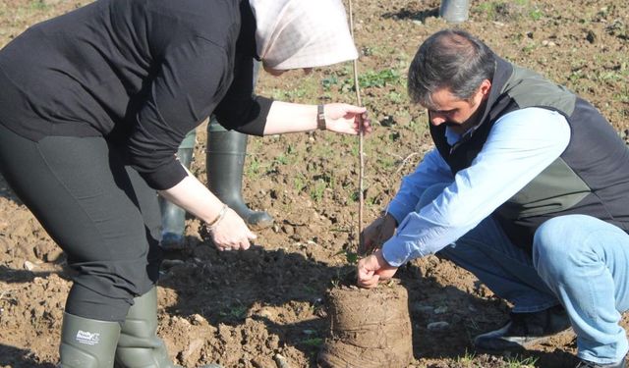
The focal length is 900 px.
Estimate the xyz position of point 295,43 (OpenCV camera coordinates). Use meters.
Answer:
(-0.06, -0.42, 2.71)

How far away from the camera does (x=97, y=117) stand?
2.86 metres

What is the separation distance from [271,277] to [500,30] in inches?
191

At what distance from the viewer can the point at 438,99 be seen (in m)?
3.22

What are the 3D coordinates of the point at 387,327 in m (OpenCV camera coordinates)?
(0.28, 0.56, 3.48)

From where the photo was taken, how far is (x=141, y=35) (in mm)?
2711

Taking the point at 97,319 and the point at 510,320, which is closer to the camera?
the point at 97,319

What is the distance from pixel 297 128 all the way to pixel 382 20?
6.01 meters

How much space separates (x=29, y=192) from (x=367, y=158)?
3314 millimetres

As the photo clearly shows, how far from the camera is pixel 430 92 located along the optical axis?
3.21 metres

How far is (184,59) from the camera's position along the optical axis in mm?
2621

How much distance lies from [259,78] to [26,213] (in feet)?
9.91

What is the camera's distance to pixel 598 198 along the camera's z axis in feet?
11.1

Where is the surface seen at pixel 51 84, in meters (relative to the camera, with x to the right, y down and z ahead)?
(-0.81, -0.30, 2.75)

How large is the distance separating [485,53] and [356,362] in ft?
4.25

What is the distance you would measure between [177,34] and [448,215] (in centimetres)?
112

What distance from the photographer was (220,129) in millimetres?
5008

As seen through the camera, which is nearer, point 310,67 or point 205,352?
point 310,67

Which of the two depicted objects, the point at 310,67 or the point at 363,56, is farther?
the point at 363,56

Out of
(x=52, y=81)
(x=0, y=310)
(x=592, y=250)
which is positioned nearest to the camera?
(x=52, y=81)

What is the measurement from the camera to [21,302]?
13.7 ft

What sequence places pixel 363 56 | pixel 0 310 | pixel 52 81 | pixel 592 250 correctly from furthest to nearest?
pixel 363 56, pixel 0 310, pixel 592 250, pixel 52 81

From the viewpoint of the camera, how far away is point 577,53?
761 cm
